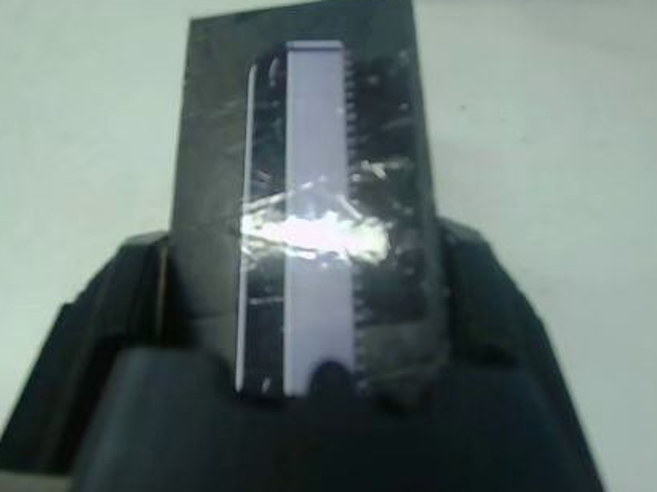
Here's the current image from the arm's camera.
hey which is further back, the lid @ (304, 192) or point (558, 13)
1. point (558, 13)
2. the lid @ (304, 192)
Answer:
1.
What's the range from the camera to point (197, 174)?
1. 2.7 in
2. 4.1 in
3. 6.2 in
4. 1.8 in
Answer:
2.
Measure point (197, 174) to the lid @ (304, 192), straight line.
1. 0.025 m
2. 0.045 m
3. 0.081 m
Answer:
1.
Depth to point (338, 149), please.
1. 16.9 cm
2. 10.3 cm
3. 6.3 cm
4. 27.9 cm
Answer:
2.
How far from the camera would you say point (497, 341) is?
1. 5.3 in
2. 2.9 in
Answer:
2.
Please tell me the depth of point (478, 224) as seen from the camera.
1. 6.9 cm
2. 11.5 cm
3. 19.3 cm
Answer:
3.
